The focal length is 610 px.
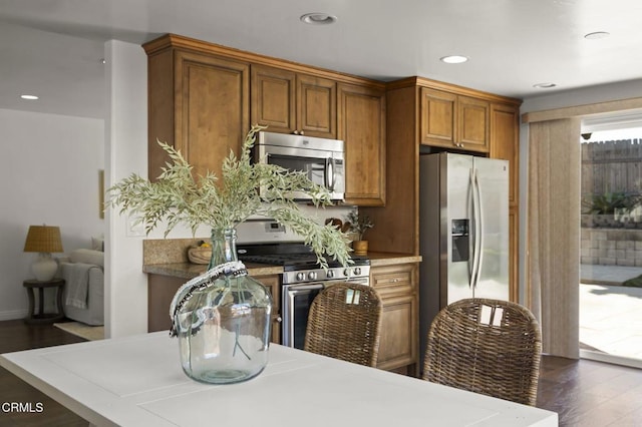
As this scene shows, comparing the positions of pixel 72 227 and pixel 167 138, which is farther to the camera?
pixel 72 227

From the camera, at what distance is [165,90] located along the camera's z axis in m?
3.70

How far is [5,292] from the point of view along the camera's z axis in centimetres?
694

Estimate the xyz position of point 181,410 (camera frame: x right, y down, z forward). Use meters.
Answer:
(-0.33, 0.46, 1.42)

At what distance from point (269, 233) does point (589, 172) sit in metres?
2.85

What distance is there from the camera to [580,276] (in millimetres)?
5312

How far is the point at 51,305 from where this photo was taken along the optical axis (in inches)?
280

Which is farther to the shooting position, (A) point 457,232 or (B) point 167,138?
(A) point 457,232

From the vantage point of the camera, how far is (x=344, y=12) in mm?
3178

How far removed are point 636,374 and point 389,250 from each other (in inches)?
83.5

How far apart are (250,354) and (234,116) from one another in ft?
8.28

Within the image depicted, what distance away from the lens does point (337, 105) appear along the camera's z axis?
4574 millimetres

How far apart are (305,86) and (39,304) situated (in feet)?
14.6

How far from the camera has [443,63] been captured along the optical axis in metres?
4.24

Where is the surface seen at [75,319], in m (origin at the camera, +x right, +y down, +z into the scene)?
(-2.71, 1.17, 6.72)

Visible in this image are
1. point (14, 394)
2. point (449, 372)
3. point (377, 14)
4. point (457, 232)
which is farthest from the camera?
point (457, 232)

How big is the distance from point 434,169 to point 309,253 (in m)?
1.15

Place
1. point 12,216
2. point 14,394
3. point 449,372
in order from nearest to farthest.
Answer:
point 449,372
point 14,394
point 12,216

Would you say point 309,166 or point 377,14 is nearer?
point 377,14

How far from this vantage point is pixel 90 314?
6418 mm

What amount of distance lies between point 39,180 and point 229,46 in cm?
435

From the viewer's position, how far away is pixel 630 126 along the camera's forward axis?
16.6 ft

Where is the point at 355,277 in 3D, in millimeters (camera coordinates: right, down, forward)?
(234, 431, 4117)
